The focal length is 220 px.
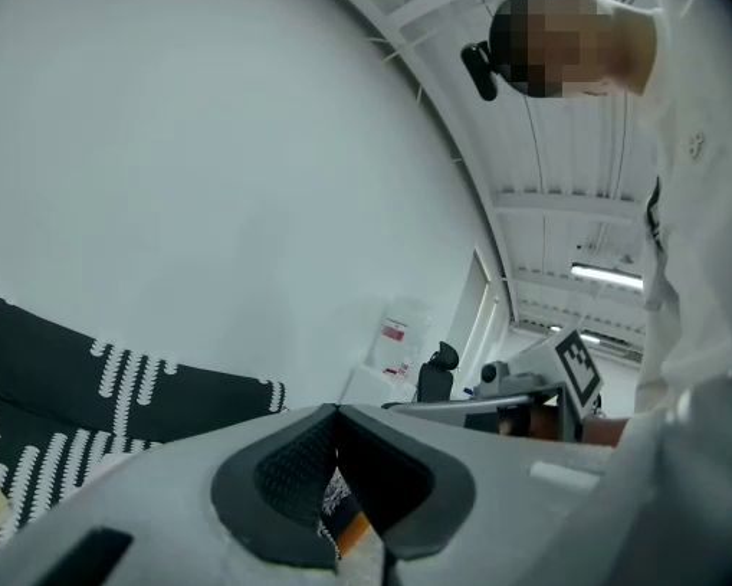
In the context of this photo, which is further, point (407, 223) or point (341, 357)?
point (407, 223)

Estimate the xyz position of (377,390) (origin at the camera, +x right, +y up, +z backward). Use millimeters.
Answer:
(72, -538, -1139)

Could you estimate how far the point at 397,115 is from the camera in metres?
1.237

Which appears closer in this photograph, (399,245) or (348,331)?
(348,331)

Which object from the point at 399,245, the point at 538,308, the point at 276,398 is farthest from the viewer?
the point at 538,308

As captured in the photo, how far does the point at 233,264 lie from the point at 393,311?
3.003 ft

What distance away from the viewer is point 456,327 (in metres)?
2.962

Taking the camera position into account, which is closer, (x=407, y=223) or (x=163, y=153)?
(x=163, y=153)

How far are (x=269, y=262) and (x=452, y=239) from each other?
5.678 ft

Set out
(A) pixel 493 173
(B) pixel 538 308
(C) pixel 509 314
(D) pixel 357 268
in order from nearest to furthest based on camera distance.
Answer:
1. (D) pixel 357 268
2. (A) pixel 493 173
3. (B) pixel 538 308
4. (C) pixel 509 314

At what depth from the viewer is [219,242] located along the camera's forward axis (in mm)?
683

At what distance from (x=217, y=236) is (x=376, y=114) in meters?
1.145

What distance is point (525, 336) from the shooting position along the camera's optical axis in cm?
511.1

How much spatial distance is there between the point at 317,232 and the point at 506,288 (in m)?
4.387

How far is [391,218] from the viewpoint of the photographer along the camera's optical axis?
52.66 inches

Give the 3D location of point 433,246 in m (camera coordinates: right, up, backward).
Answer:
(0.559, 0.378, -1.767)

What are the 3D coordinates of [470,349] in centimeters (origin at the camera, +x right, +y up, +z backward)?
(186.3, -97.0, -364.7)

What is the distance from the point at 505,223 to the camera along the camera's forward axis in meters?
2.535

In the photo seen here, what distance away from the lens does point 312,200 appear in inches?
36.78

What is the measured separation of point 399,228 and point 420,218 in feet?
0.924

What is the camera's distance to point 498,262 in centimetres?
344.0

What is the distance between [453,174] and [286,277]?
72.68 inches

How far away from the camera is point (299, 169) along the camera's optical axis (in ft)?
2.816
